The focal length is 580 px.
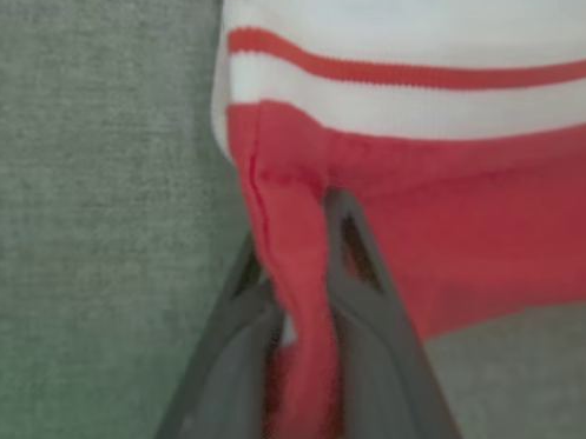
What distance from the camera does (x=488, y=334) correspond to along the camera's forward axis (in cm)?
11.9

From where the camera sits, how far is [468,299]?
0.12 meters

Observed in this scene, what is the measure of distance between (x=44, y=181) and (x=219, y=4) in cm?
4.6

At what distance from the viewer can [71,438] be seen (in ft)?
0.32

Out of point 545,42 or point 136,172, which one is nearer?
point 136,172

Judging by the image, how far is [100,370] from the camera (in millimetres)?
98

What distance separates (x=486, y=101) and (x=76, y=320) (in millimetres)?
88

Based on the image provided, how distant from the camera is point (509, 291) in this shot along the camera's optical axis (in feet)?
0.39

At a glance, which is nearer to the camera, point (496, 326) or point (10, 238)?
point (10, 238)

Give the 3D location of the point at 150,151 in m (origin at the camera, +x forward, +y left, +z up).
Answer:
(0.101, 0.025, 0.012)

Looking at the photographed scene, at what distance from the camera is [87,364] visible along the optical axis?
9.7 cm

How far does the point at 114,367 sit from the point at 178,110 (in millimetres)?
47

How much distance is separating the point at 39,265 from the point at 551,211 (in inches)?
4.02

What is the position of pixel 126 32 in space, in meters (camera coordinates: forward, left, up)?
(0.102, 0.030, 0.034)

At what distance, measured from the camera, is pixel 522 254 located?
0.392 feet

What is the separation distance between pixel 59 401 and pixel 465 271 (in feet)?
0.26

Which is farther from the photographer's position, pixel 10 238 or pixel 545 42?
pixel 545 42

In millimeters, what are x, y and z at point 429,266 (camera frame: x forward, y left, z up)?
(112, -27, -9)

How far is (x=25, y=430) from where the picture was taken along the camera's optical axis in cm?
9.5

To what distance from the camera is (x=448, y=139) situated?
4.35 inches
